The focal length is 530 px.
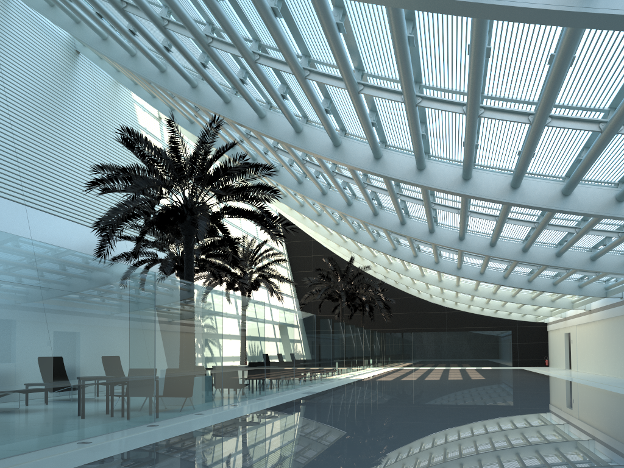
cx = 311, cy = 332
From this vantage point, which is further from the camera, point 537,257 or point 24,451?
point 537,257

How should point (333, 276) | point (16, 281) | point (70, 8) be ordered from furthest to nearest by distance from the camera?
point (333, 276)
point (70, 8)
point (16, 281)

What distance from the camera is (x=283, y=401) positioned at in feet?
44.5

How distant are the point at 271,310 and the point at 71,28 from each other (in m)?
8.79

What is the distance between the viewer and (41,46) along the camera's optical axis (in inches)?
730

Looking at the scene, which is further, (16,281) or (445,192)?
(445,192)

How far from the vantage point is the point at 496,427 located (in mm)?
8636

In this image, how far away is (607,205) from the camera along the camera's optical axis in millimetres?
10141

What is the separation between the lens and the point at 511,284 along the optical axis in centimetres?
2202

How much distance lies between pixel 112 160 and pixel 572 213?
57.9 ft

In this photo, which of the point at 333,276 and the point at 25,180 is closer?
the point at 25,180

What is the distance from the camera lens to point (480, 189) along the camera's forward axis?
1075 centimetres

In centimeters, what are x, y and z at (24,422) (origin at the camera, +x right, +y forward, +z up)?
(-350, 647, -109)

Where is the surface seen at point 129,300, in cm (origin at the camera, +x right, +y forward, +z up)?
(-296, 862, 53)

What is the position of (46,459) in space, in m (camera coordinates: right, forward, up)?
(-3.10, 6.21, -1.48)

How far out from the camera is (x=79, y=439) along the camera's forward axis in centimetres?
741

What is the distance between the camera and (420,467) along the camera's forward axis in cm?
573

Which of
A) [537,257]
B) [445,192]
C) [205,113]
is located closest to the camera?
[445,192]

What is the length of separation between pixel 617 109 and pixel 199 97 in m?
9.01

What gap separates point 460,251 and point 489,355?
22075mm

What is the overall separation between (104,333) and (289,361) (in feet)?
30.7

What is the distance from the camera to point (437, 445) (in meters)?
7.06

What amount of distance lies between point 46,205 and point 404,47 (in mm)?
13984
